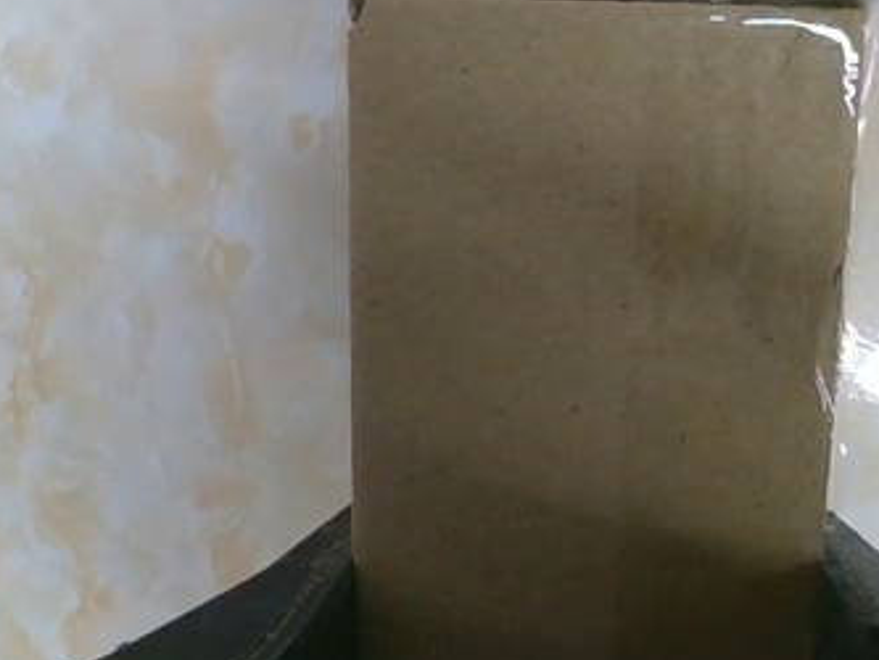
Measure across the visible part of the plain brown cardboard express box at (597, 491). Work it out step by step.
Physical size ≈ 5.0 cm
Endpoints: (355, 491), (824, 491)
Size in pixels = 824 - 355 = 469 px
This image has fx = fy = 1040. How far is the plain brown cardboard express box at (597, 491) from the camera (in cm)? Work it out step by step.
Distance from the camera = focal length * physical size / size in pixels = 1040 * 5.0 / 469 = 11.1 cm
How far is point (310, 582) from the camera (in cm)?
10.6
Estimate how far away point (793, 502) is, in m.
0.11
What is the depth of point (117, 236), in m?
0.19
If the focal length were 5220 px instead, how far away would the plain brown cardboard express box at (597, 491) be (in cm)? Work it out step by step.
Distance from the camera = focal length * physical size / size in pixels = 5220 * 5.0 / 469 = 55.7 cm
